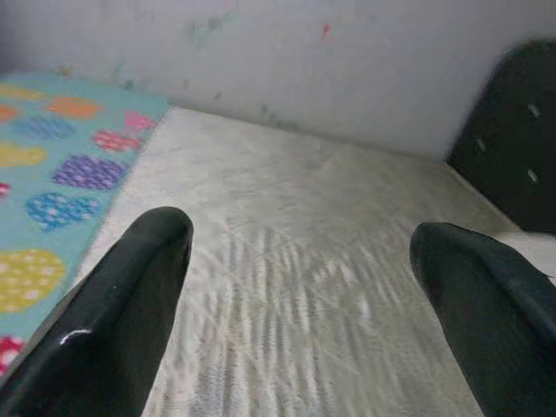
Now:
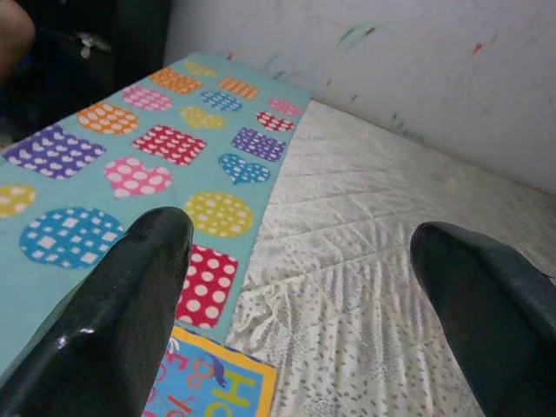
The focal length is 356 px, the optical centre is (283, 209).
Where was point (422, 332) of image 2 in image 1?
[275, 358]
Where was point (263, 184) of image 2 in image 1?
[88, 222]
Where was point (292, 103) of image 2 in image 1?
[144, 115]
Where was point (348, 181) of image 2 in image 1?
[206, 192]
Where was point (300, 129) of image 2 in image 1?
[151, 144]
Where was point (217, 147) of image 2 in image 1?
[27, 188]
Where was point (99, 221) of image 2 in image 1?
out of view
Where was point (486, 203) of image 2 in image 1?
[361, 182]
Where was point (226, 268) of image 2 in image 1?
[6, 354]
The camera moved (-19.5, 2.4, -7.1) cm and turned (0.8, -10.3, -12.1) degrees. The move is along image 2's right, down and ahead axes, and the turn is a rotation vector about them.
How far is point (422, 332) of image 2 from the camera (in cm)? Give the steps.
Match in image 1: (275, 358)
Lens distortion: small
Without the rotation = (275, 358) rotated by (-0.8, 10.3, 12.1) degrees = (307, 366)
Parallax in x = 307 - 422 = -115 px
Pixels from centre = 307 - 283 = 24 px
Depth = (focal length * move right - pixels from centre * move ahead) / parallax = (356 * (-19.5) - 24 * (-7.1)) / (-115) = (-6942 - (-170.4)) / (-115) = -6771.6 / (-115) = 58.9 cm
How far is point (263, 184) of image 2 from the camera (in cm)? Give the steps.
Match in image 1: (88, 222)
Lens distortion: small
Without the rotation = (88, 222) rotated by (-0.8, 10.3, 12.1) degrees = (165, 194)
Parallax in x = 165 - 263 = -98 px
Pixels from centre = 165 - 283 = -118 px
Depth = (focal length * move right - pixels from centre * move ahead) / parallax = (356 * (-19.5) - (-118) * (-7.1)) / (-98) = (-6942 - 837.8) / (-98) = -7779.8 / (-98) = 79.4 cm
